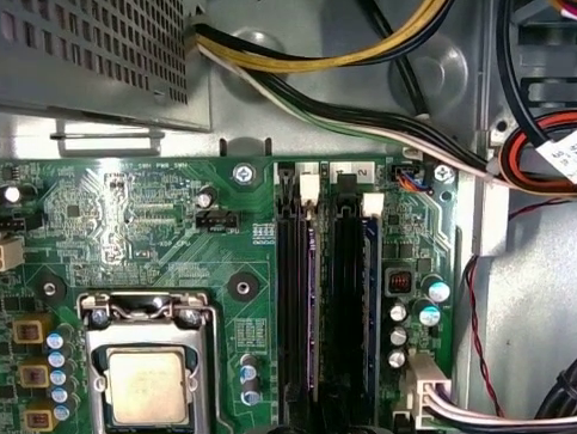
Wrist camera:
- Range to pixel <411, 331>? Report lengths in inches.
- roughly 7 in
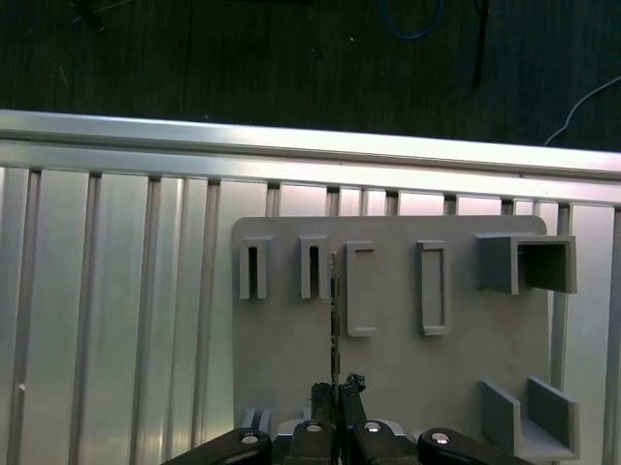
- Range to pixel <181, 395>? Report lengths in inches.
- roughly 10 in
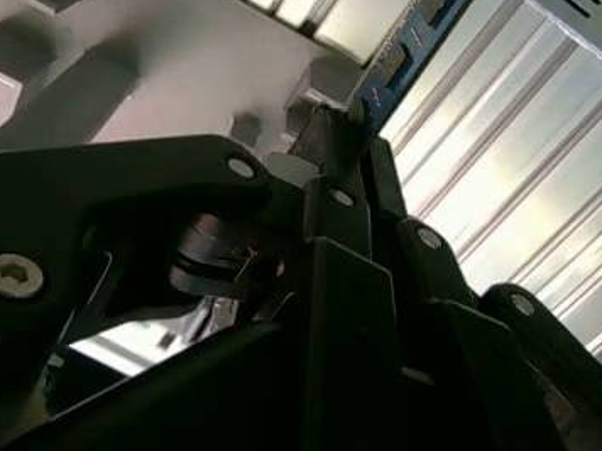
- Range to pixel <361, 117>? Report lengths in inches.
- roughly 6 in
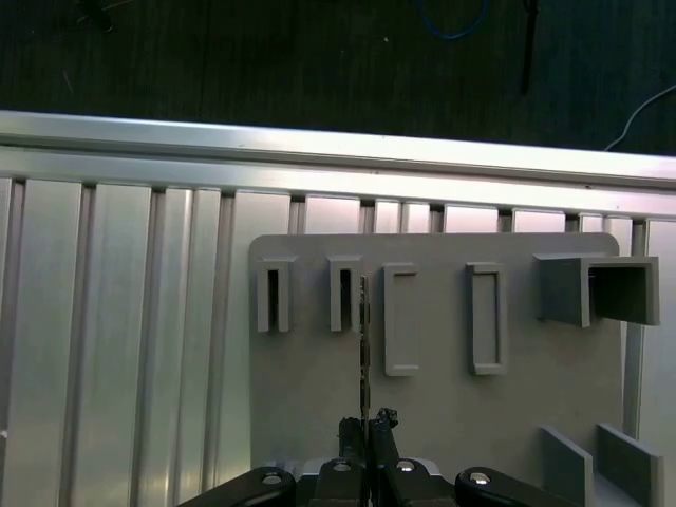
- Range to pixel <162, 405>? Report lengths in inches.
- roughly 9 in
